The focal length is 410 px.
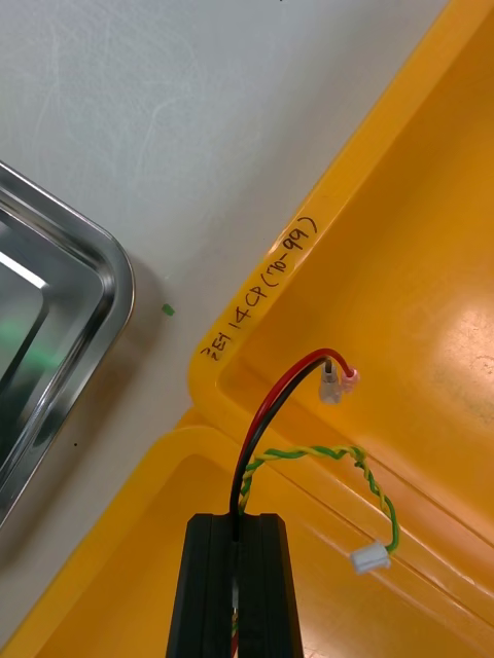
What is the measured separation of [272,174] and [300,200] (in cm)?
2.3

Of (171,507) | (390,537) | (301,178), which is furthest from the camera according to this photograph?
(171,507)

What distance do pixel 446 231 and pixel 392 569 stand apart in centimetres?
18.6

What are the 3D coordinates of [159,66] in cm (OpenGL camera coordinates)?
(-4.7, 15.6, -23.9)

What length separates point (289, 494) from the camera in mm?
194

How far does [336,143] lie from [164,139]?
10.3 cm

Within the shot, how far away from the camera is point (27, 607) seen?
291 millimetres

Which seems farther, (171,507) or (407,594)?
(171,507)

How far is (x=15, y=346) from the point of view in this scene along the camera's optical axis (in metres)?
0.266

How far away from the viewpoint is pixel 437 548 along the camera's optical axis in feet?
0.650

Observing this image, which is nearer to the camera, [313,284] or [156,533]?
[313,284]

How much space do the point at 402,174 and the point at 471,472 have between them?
7.46 inches

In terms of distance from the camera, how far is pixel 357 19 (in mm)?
229

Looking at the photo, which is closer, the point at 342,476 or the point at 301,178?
the point at 342,476

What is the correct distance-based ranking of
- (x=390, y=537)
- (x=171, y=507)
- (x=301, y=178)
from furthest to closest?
(x=171, y=507) → (x=301, y=178) → (x=390, y=537)

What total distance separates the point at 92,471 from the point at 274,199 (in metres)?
0.214

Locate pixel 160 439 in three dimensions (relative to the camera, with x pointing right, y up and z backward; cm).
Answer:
(-3.8, -5.3, -19.5)

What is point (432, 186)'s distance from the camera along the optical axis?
0.774 ft

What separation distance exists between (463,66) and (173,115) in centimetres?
16.8

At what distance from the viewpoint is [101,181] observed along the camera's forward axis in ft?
0.820

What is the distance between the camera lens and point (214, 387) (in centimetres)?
19.0

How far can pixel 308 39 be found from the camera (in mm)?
232

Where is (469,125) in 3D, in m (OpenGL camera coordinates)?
(0.133, 0.117, -0.231)
